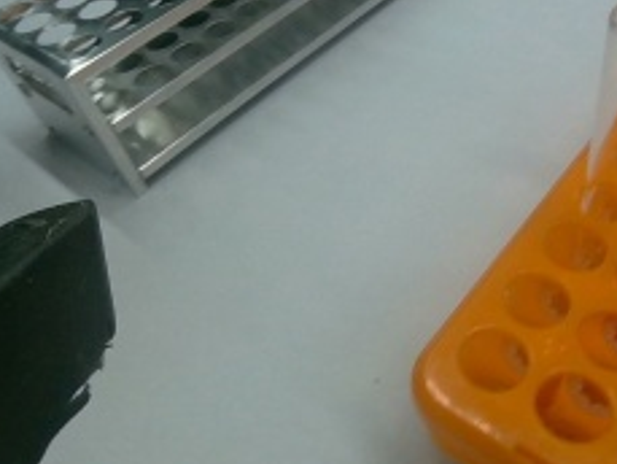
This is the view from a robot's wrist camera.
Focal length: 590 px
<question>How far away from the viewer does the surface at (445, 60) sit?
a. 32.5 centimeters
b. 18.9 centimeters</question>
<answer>a</answer>
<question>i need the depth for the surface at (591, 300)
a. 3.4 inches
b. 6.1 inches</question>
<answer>b</answer>
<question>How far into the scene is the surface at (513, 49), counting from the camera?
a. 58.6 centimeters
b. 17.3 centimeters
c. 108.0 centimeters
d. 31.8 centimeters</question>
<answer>d</answer>
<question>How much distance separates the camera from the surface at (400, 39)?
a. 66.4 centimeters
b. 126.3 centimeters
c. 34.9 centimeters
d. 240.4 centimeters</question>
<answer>c</answer>
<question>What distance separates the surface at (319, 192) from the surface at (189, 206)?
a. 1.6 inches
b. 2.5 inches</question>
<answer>b</answer>
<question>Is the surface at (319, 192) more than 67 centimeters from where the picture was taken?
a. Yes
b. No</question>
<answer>b</answer>
